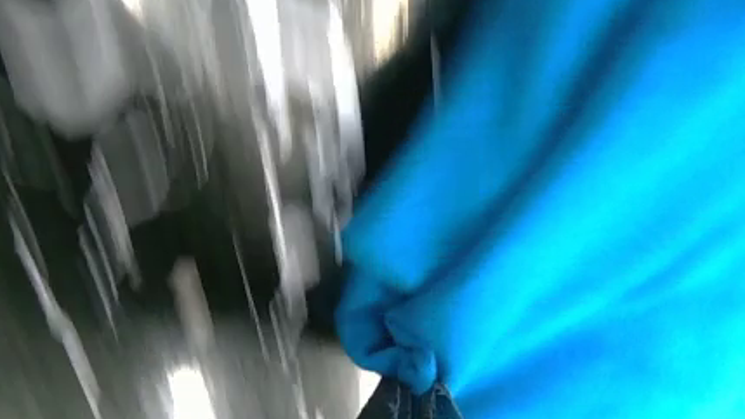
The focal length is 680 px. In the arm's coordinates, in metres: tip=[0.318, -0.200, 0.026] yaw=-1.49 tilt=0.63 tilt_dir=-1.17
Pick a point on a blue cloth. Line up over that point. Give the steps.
Blue cloth: pixel (695, 148)
Spot straight below the gripper: (380, 354)
Error right in the picture ≈ 0.071 m
Error up in the picture ≈ 0.043 m
Picture right, in the arm's axes = (cos(yaw), sin(yaw)) = (cos(-1.49), sin(-1.49)) = (0.081, -0.997)
Picture up, in the arm's axes = (-sin(yaw), cos(yaw)) = (0.997, 0.081)
Move = error right × picture right + error up × picture up = 0.071 × (0.081, -0.997) + 0.043 × (0.997, 0.081) = (0.049, -0.067) m
Target = tip + move = (0.318, -0.200) + (0.049, -0.067) = (0.367, -0.267) m
Distance to move = √(0.049² + (-0.067)²) = 0.083 m
Lined up to begin with (within 0.02 m)? 0.083 ≥ 0.02, so no
